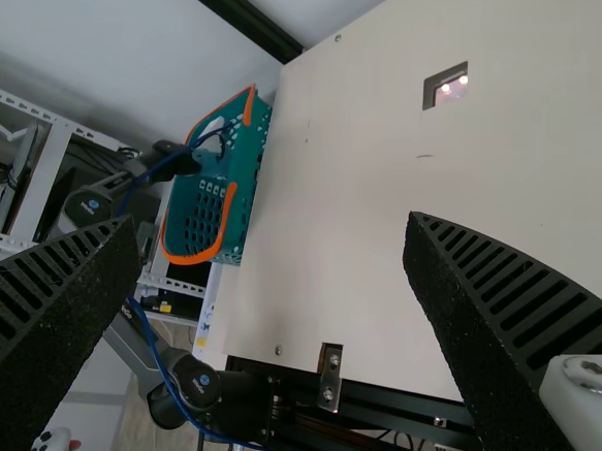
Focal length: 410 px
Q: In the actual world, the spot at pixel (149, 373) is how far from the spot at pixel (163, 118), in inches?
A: roughly 38.7 in
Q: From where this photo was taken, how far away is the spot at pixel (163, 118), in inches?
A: roughly 51.0 in
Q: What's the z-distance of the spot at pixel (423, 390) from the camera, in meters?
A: roughly 0.418 m
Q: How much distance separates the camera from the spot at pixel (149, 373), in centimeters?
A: roughly 50.6 cm
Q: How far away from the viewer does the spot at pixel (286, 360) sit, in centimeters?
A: roughly 58.3 cm
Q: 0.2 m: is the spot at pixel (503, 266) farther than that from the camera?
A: no
